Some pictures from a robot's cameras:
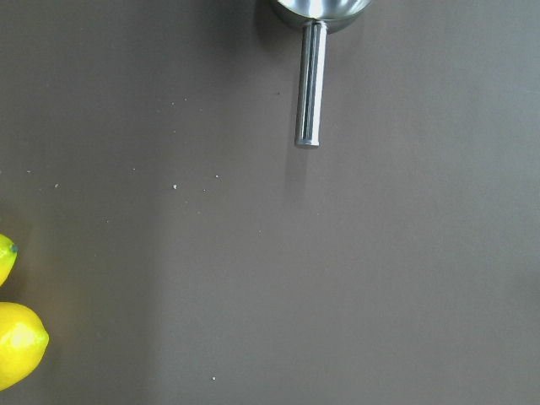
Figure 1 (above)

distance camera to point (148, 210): 33.7 centimeters.
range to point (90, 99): 32.7 centimeters.
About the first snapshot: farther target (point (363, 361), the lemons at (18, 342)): Point (363, 361).
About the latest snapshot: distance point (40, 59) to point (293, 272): 28.0 centimeters.
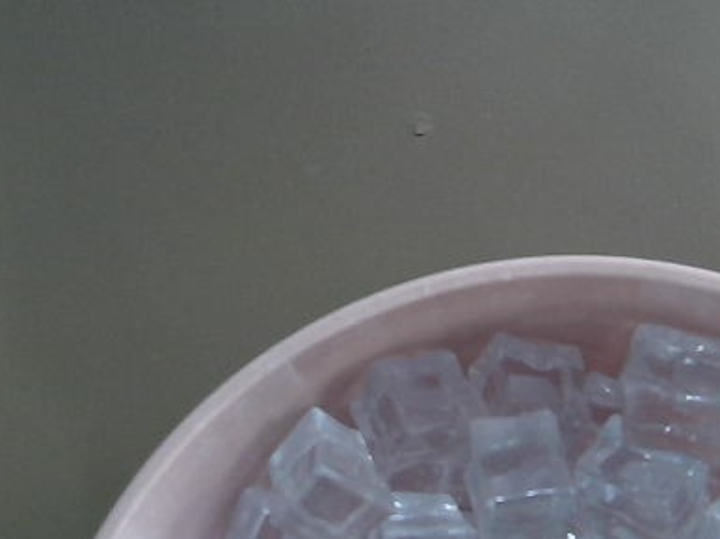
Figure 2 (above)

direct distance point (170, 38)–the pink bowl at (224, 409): 14.5 centimeters.
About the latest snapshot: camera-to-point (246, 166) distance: 25.9 centimeters.
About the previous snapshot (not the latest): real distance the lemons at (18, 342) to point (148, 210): 13.5 centimeters.
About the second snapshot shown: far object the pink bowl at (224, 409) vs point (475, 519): Point (475, 519).
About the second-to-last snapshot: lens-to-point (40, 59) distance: 32.1 centimeters.
